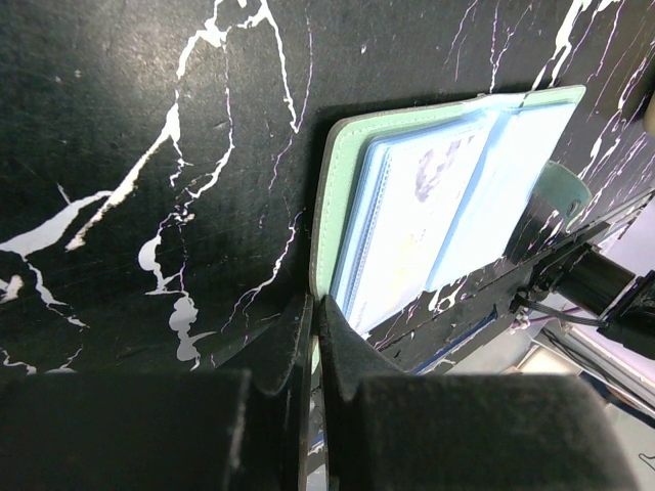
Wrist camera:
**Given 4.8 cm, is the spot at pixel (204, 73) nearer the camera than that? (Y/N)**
N

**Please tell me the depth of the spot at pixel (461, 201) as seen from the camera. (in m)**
Roughly 0.167 m from the viewpoint.

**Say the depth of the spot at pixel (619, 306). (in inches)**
Estimated at 16.0 in.

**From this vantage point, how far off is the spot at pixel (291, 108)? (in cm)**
I'd estimate 9.7 cm.

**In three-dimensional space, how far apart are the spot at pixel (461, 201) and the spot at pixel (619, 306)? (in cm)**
roughly 35.6 cm

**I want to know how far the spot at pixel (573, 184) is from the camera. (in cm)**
It's 22.2 cm away.

